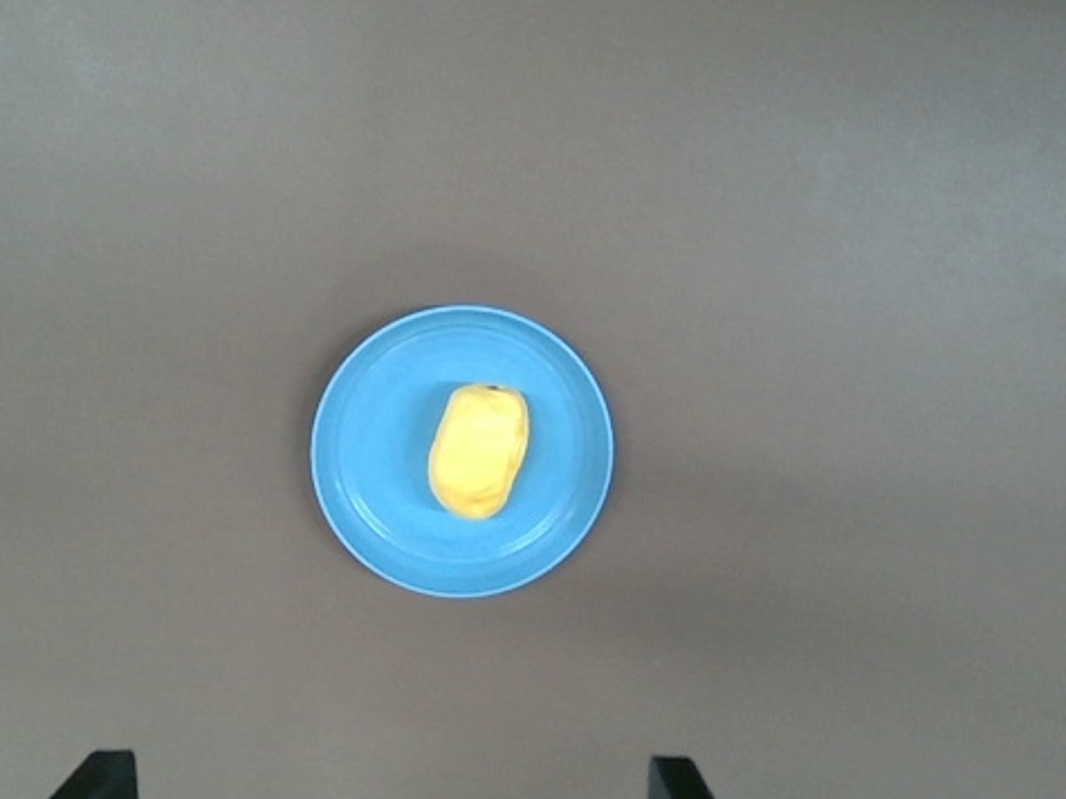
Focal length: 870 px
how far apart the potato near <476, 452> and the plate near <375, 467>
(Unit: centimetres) 8 cm or so.
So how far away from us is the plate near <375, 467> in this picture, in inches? I'd estimate 23 in.
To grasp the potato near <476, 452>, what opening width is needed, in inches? About 2 in across.
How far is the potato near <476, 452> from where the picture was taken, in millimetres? The depth is 544 mm.
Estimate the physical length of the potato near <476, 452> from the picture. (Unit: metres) Best guess, 0.09 m.
